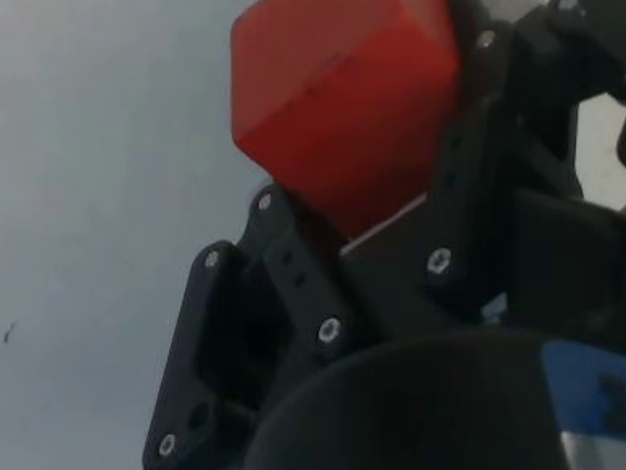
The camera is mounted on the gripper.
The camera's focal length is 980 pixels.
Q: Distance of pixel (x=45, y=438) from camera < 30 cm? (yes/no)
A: No
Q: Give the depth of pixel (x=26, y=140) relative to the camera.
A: 40.4 cm
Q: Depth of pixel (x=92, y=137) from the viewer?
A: 40.4 cm
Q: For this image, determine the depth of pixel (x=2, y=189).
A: 42.0 cm
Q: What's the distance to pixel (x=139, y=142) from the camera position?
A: 40.6 cm
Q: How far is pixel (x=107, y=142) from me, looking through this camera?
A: 40.6 cm
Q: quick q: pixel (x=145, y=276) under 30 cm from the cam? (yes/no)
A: No
